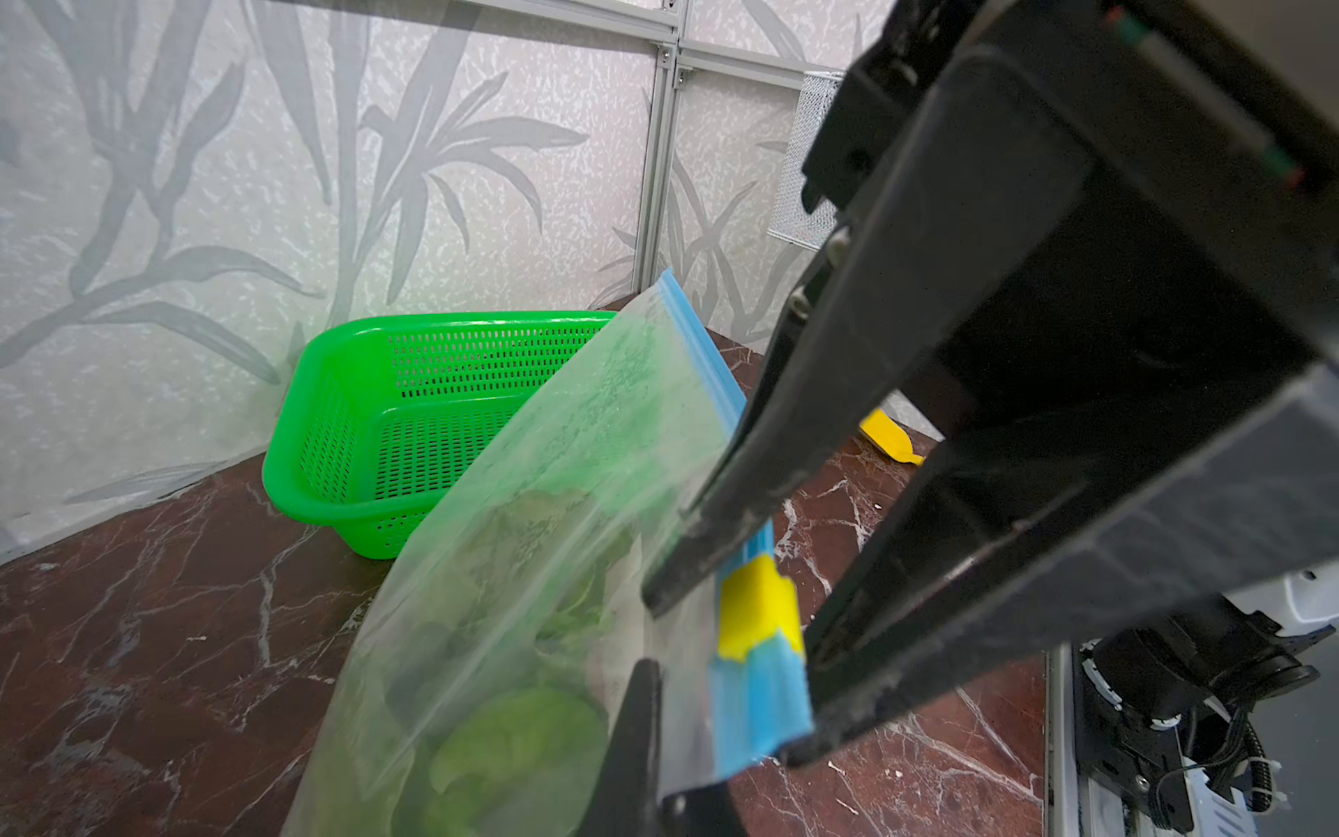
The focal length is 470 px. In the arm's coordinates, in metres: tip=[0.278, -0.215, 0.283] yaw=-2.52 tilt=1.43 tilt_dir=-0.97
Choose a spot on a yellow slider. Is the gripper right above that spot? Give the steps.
Yellow slider: at (755, 626)
Spot straight below the gripper: below the picture
Error right in the picture ≈ 0.007 m
Error up in the picture ≈ -0.010 m (as if seen from straight overhead; perspective puts the point's pixel above the landing spot)
Picture right, in the arm's axes = (cos(yaw), sin(yaw)) = (cos(-2.52), sin(-2.52)) = (-0.813, -0.582)
Picture up, in the arm's axes = (-sin(yaw), cos(yaw)) = (0.582, -0.813)
Move = error right · picture right + error up · picture up = 0.007 · (-0.813, -0.582) + (-0.010) · (0.582, -0.813) = (-0.012, 0.004) m
Goal = tip + move = (0.278, -0.215) + (-0.012, 0.004) = (0.266, -0.211) m
Length of the move = √((-0.012)² + 0.004²) = 0.013 m
Lined up (within 0.02 m)? 0.013 < 0.02, so yes
